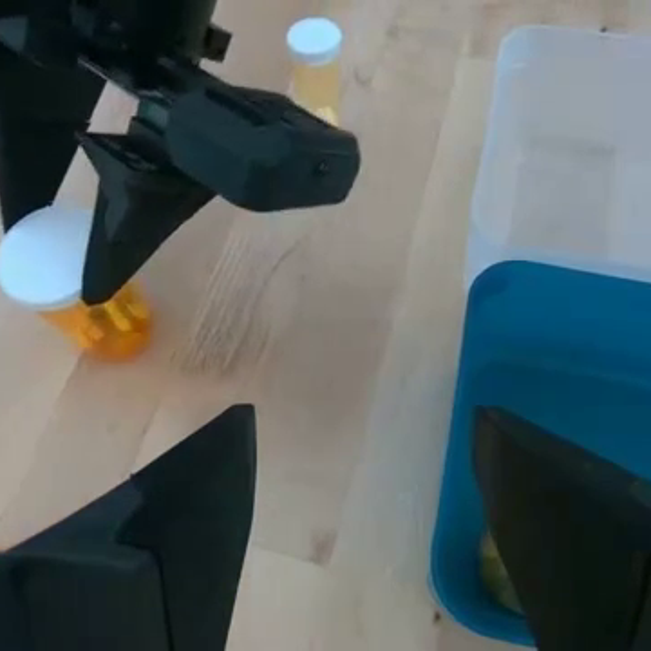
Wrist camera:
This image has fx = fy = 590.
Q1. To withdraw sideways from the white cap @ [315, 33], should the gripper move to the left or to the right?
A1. Right.

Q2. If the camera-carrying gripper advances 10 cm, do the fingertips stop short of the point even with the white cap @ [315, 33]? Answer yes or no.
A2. Yes.

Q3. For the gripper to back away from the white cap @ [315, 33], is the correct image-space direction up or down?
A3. Down.

